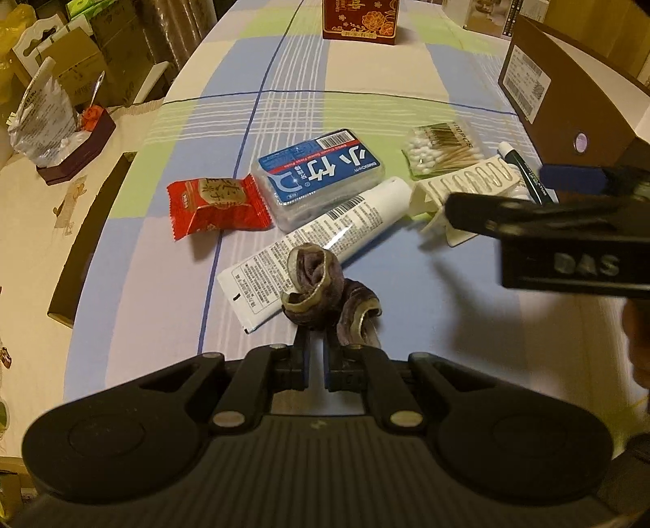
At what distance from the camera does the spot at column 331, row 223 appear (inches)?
7.5 inches.
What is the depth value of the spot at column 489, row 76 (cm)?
32.6 centimetres.
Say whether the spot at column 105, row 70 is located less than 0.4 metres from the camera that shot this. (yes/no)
No.
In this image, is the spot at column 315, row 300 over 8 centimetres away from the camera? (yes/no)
Yes.
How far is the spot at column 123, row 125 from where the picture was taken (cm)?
71.6 centimetres.
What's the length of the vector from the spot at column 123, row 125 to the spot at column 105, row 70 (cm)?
24.9 centimetres.
